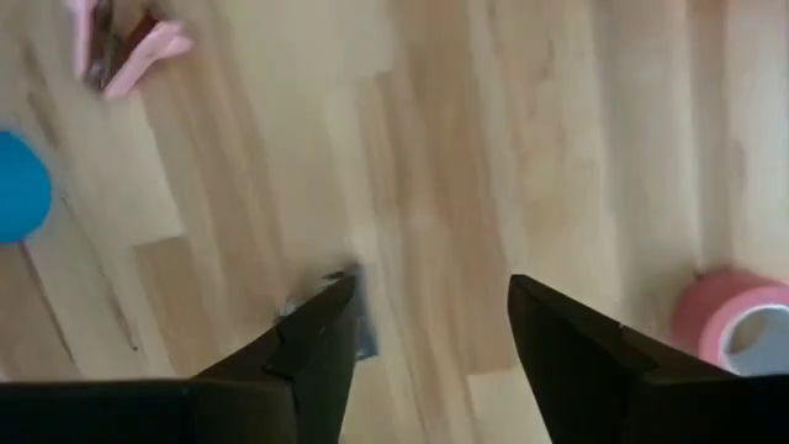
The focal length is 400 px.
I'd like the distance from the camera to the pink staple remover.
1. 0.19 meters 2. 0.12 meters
1
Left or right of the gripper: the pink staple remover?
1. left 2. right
1
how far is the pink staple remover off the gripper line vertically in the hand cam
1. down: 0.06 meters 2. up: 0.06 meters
2
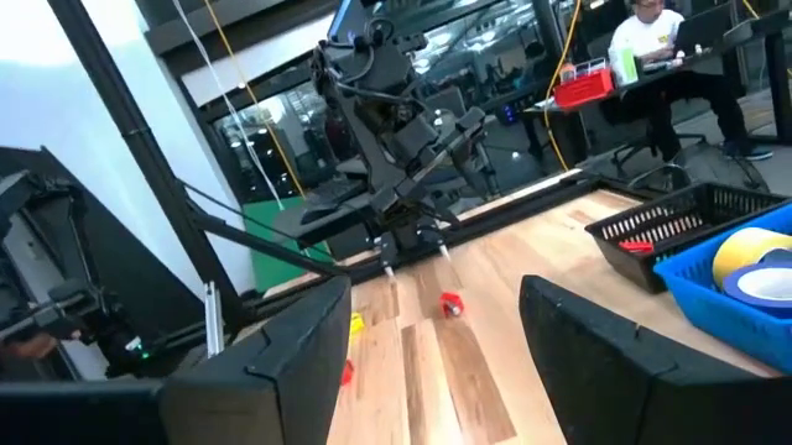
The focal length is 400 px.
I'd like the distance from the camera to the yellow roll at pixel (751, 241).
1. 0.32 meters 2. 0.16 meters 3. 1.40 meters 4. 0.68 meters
1
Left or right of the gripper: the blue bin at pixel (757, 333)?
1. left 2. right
2
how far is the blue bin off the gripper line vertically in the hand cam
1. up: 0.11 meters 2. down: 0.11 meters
2
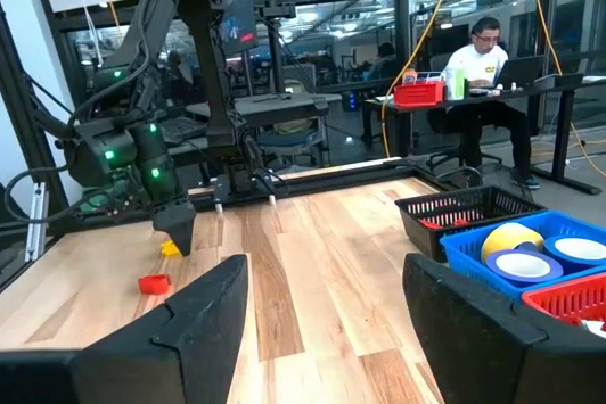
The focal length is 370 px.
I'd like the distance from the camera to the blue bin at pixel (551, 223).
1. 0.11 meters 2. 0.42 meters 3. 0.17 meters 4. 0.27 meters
2
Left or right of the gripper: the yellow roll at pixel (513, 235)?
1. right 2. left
1
